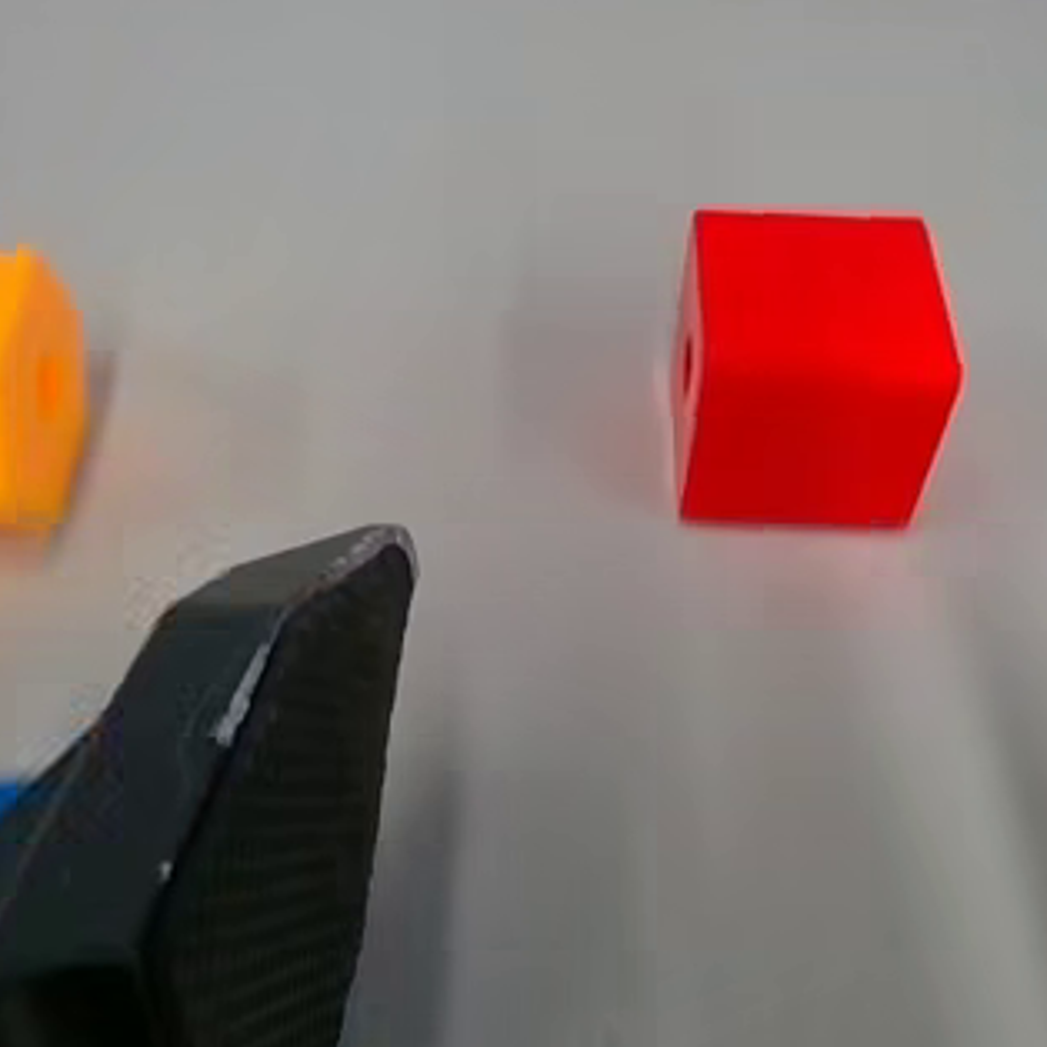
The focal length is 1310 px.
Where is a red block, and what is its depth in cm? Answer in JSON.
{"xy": [818, 365], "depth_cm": 14.9}
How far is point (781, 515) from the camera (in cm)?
16.7
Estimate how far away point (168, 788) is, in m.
0.063
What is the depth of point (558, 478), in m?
0.175
